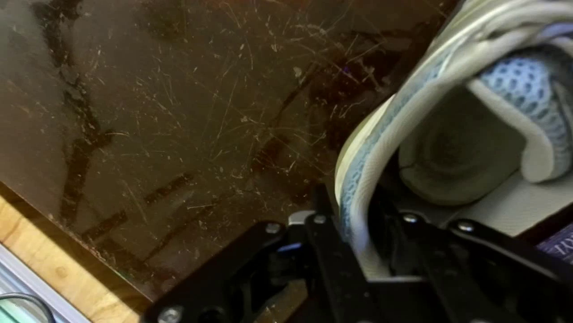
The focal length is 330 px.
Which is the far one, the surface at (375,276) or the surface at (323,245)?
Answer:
the surface at (375,276)
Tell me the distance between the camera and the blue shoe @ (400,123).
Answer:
12.2 centimetres
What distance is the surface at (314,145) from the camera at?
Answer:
22.8 centimetres
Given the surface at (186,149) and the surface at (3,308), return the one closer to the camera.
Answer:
the surface at (186,149)
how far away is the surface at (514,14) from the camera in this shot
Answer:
9.3 centimetres
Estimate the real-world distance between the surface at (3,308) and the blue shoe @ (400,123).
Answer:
43.1 centimetres
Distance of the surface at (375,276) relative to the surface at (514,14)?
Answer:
10.3 centimetres
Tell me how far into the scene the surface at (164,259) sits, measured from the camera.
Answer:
29.0 centimetres
